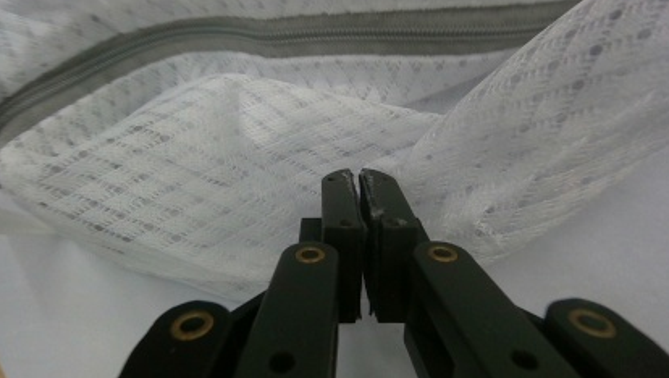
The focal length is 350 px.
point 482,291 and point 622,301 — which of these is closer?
point 482,291

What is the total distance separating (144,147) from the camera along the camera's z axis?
0.124 metres

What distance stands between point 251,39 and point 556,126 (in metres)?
0.115

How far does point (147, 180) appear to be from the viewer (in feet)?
0.385

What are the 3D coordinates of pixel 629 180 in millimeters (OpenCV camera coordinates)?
(87, -3, 103)

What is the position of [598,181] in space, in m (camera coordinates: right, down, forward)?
(0.073, -0.002, 0.096)

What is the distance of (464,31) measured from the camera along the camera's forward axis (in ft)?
0.431

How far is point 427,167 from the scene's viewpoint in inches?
3.92

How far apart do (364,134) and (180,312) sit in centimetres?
7.6

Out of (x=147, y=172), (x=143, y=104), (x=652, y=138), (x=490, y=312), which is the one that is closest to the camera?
(x=490, y=312)

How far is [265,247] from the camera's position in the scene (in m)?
0.107

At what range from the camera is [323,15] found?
13.5cm

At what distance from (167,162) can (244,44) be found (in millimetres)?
60

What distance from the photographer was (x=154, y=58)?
15.1cm

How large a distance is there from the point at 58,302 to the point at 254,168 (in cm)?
10.0

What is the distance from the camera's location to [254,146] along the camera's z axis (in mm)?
118

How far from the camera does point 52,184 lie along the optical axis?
0.119 metres

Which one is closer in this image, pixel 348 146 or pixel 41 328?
pixel 348 146

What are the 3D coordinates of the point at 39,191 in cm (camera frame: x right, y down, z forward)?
(-10.0, 0.1, 11.8)

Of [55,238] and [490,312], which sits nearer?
[490,312]

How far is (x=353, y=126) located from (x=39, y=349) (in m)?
0.145

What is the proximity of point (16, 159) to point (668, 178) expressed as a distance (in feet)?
0.716

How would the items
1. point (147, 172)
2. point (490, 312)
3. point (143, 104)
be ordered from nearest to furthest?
point (490, 312), point (147, 172), point (143, 104)
